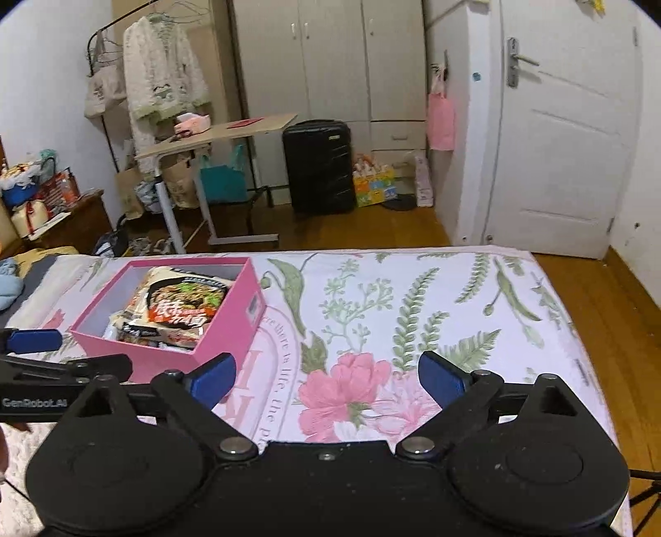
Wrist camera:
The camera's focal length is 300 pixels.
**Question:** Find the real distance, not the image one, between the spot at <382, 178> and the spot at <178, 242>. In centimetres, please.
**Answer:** 117.2 centimetres

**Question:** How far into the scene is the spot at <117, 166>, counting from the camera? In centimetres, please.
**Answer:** 154.8 centimetres

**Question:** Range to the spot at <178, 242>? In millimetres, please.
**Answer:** 1161 millimetres

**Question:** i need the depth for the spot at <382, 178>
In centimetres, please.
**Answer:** 169.9 centimetres

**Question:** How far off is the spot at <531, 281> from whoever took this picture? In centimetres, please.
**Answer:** 50.2 centimetres

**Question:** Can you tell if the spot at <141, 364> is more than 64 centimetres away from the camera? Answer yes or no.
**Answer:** no

